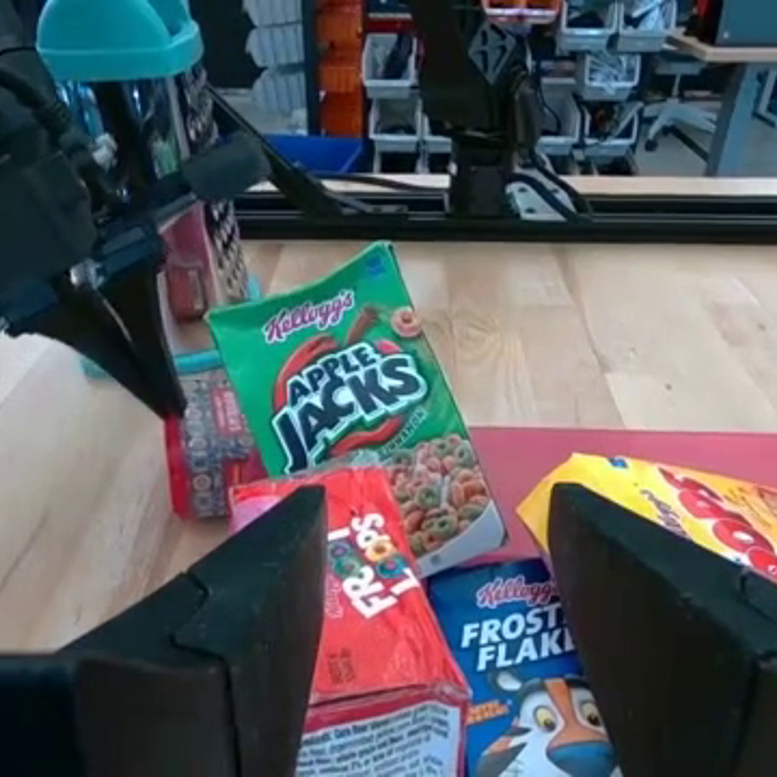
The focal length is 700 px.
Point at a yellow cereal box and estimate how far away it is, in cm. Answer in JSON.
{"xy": [750, 521], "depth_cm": 24.7}
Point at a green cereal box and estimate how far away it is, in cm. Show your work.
Position in the image: (333, 370)
Opposite edges: (266, 464), (448, 391)
Apparent size = √((448 - 266)² + (464 - 391)²) = 196 px
True size ≈ 7.1 cm
Depth = focal length × true size / apparent size = 700 × 7.1 / 196 = 25.4 cm
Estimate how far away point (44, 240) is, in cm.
22.9
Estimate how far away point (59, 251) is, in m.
0.232
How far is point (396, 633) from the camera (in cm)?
14.8
